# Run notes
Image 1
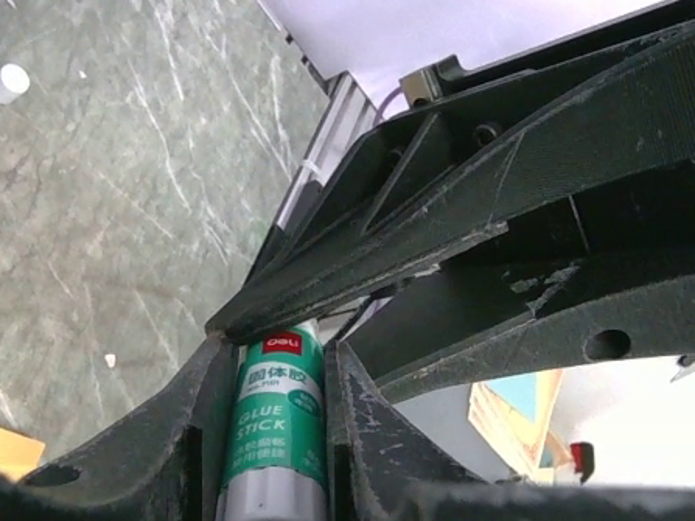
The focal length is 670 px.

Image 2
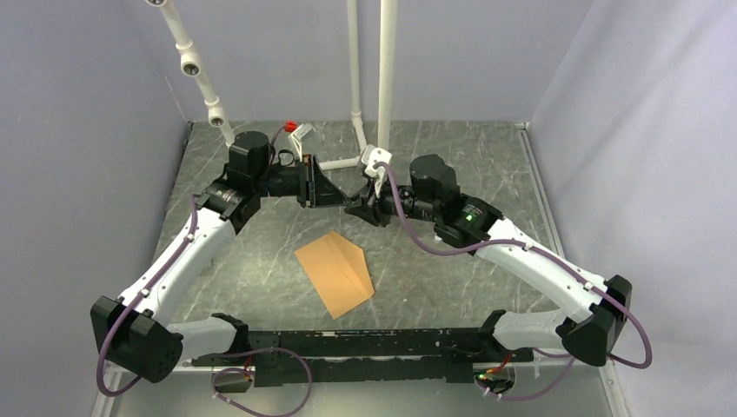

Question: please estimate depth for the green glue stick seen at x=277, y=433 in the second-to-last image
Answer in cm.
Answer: Measured from the camera, the green glue stick seen at x=277, y=433 in the second-to-last image is 11.4 cm away.

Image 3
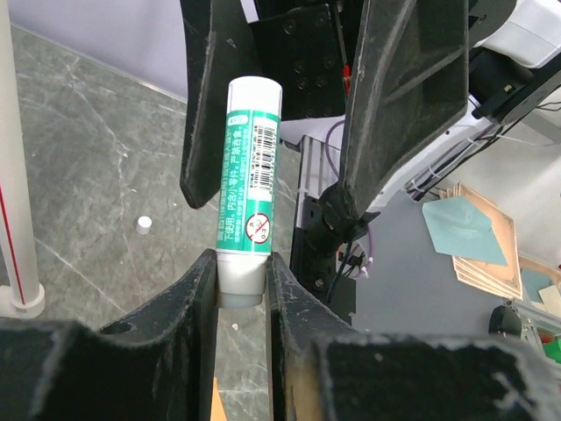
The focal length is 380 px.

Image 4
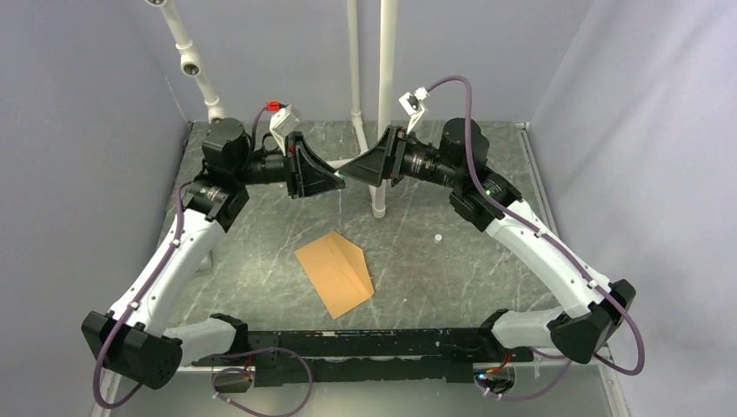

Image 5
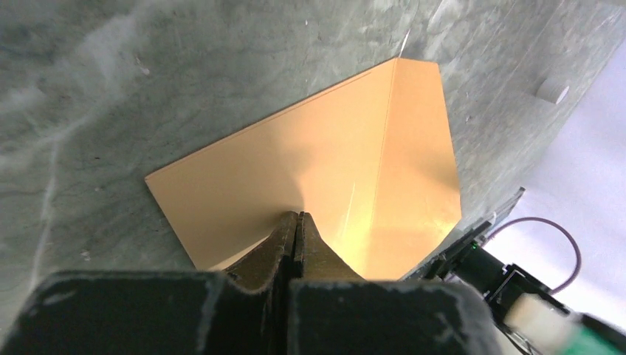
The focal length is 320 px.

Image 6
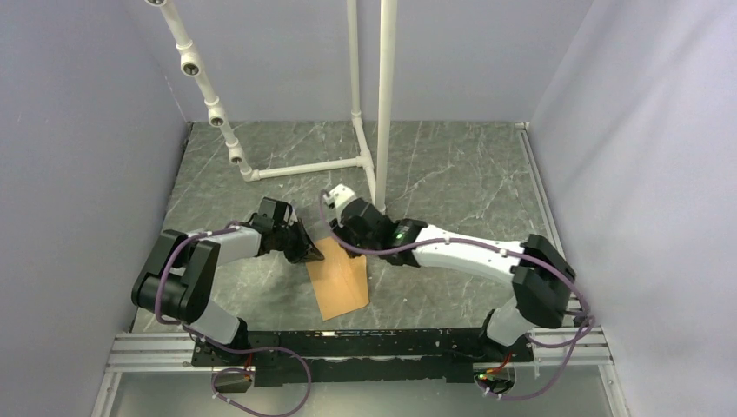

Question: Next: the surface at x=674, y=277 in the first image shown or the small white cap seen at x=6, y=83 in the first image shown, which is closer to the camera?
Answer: Comparing the surface at x=674, y=277 in the first image shown with the small white cap seen at x=6, y=83 in the first image shown, the nearer to the camera is the surface at x=674, y=277 in the first image shown.

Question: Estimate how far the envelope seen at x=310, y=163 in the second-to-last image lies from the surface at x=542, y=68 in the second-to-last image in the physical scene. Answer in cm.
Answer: Measured point to point, the surface at x=542, y=68 in the second-to-last image and the envelope seen at x=310, y=163 in the second-to-last image are 28.4 cm apart.

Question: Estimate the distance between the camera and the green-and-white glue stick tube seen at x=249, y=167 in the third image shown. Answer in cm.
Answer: The distance between the camera and the green-and-white glue stick tube seen at x=249, y=167 in the third image shown comes out to 12.8 cm.

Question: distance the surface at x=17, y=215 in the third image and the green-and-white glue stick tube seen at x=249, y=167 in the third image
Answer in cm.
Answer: The surface at x=17, y=215 in the third image and the green-and-white glue stick tube seen at x=249, y=167 in the third image are 23.7 cm apart.

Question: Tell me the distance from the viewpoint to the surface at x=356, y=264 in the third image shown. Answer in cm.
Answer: The distance from the camera to the surface at x=356, y=264 in the third image shown is 69.6 cm.

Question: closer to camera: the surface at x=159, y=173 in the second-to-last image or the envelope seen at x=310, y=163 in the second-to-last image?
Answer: Looking at the surface at x=159, y=173 in the second-to-last image and the envelope seen at x=310, y=163 in the second-to-last image, what sits nearer the lens is the surface at x=159, y=173 in the second-to-last image.

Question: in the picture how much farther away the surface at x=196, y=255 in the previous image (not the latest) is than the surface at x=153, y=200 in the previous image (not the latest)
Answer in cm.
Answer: The difference in camera distance, the surface at x=196, y=255 in the previous image (not the latest) minus the surface at x=153, y=200 in the previous image (not the latest), is 2.4 cm.

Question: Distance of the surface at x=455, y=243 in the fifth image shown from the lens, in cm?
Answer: The surface at x=455, y=243 in the fifth image shown appears at a camera distance of 49.4 cm.

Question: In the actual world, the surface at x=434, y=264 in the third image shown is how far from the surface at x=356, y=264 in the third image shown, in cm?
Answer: The segment joining the surface at x=434, y=264 in the third image shown and the surface at x=356, y=264 in the third image shown has a length of 22.1 cm.

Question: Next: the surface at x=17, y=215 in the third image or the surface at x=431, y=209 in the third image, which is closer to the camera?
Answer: Of the two, the surface at x=17, y=215 in the third image and the surface at x=431, y=209 in the third image, the one nearest the camera is the surface at x=17, y=215 in the third image.

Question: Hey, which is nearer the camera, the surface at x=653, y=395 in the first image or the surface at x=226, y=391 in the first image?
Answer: In the depth comparison of the surface at x=653, y=395 in the first image and the surface at x=226, y=391 in the first image, the closer one is the surface at x=226, y=391 in the first image.

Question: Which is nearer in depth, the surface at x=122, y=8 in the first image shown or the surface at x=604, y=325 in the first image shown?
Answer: Between the surface at x=122, y=8 in the first image shown and the surface at x=604, y=325 in the first image shown, the lens is nearest to the surface at x=604, y=325 in the first image shown.

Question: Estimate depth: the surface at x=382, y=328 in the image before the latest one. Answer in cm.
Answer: The surface at x=382, y=328 in the image before the latest one lies at roughly 3.1 cm from the camera.

